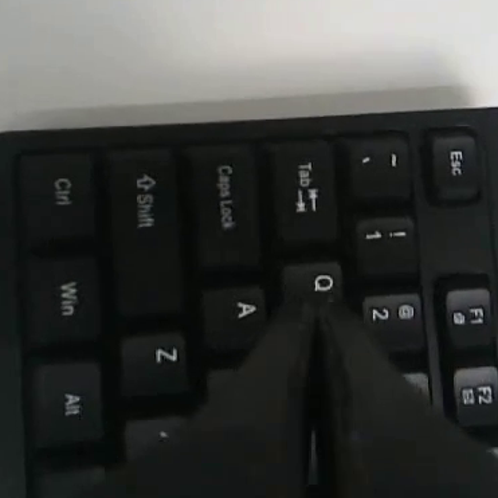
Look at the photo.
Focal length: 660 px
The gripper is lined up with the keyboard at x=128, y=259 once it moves 4.3 cm left and 0.7 cm up.
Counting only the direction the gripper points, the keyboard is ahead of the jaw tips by 3.9 cm.
